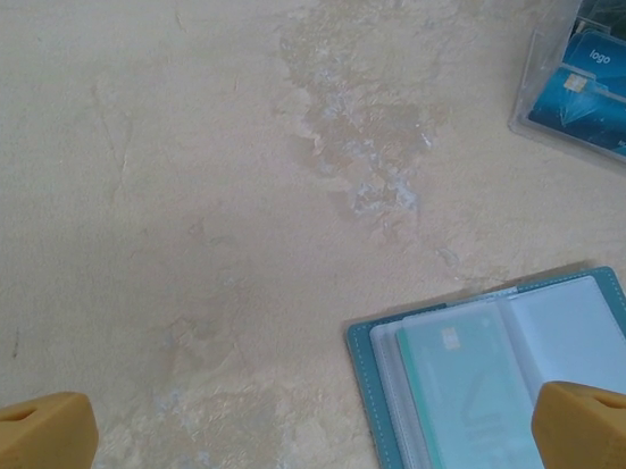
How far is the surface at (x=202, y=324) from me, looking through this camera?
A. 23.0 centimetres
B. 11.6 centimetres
A
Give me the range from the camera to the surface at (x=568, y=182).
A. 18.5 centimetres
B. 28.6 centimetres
B
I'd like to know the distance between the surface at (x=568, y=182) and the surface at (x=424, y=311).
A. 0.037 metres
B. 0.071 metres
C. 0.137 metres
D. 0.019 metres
C
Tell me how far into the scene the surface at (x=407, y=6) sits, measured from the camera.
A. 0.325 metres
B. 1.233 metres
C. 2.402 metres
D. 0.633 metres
A
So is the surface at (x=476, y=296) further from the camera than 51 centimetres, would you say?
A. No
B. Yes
A
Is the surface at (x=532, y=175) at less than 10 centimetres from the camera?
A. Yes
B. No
B
